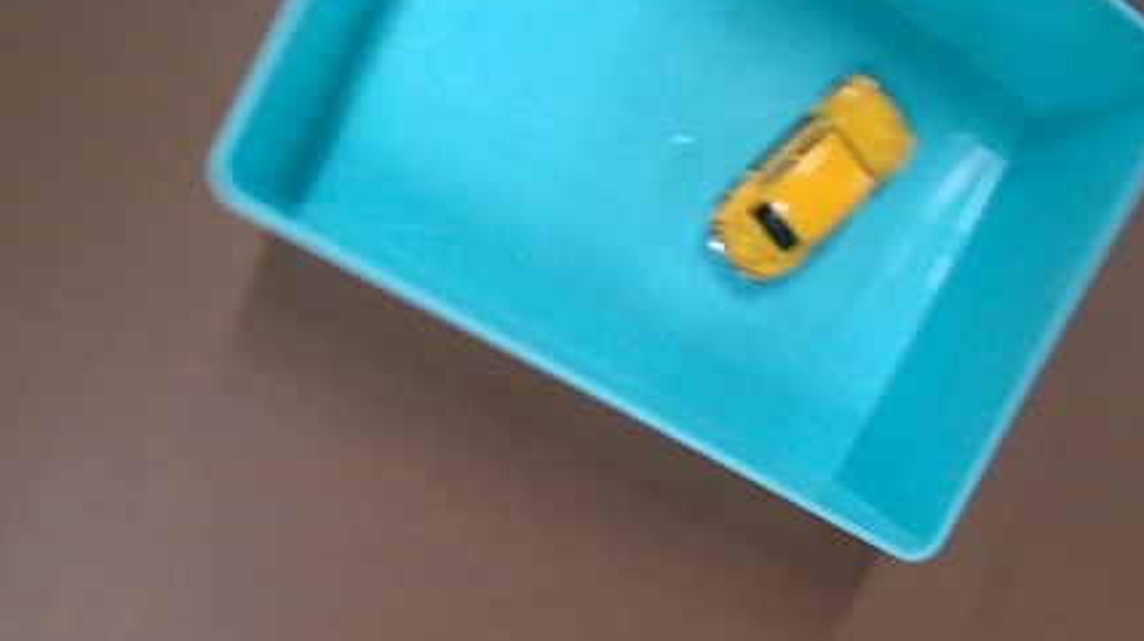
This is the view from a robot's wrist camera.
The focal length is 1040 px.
is the yellow beetle car thinner than 4 inches across
(yes/no)
yes
From where this photo was taken, how far away is the yellow beetle car, in inches?
19.1 inches
From the image, estimate how long the yellow beetle car really is. Measure in inches.
4.2 inches
Let me know the depth of the turquoise rectangular plastic bin. Measure in inches.
18.3 inches
